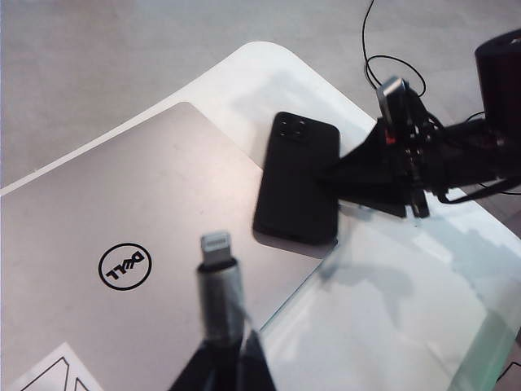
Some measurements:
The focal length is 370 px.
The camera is 32.6 cm above the tabletop.
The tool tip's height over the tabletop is 22.6 cm.
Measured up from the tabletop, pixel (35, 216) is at 2.2 cm.
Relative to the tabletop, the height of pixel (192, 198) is 2.0 cm.
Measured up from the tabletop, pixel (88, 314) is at 2.1 cm.
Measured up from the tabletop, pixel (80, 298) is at 2.1 cm.
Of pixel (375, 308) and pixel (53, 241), pixel (53, 241) is higher.
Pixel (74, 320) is 2.1 cm above the tabletop.
